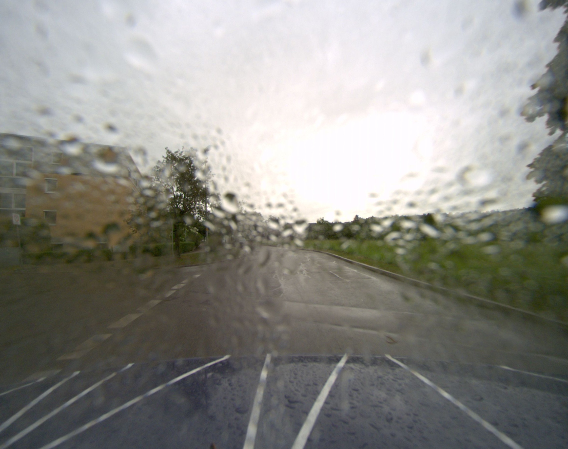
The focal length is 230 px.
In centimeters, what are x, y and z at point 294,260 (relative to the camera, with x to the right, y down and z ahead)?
(58, 222, 1407)

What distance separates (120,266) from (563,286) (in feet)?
56.3

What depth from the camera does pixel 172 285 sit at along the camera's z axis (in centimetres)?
796

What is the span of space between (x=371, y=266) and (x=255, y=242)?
43.7 meters

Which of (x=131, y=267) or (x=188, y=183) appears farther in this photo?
(x=188, y=183)

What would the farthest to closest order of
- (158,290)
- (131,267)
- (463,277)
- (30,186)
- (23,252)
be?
(30,186) > (23,252) > (131,267) > (158,290) > (463,277)

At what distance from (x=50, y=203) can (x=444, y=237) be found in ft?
310

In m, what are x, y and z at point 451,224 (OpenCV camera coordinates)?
(46.40, 0.36, 67.73)

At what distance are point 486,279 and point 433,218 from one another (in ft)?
259

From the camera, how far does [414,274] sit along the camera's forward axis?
8.17m

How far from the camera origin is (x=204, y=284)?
7.88 m

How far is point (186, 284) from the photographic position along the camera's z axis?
319 inches

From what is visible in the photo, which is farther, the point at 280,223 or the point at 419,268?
the point at 280,223

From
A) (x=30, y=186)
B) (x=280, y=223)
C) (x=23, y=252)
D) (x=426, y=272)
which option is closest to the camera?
(x=426, y=272)

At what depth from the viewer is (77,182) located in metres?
19.2

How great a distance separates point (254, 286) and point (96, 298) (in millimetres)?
4613

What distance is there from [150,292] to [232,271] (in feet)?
14.3

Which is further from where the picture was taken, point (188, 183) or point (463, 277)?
point (188, 183)

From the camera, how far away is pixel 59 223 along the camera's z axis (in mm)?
18358

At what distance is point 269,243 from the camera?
46.0 metres

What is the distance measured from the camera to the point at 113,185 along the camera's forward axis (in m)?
20.3

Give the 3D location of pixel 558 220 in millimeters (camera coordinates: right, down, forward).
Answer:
(5880, -71, 5377)

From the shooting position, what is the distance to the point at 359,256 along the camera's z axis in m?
14.9
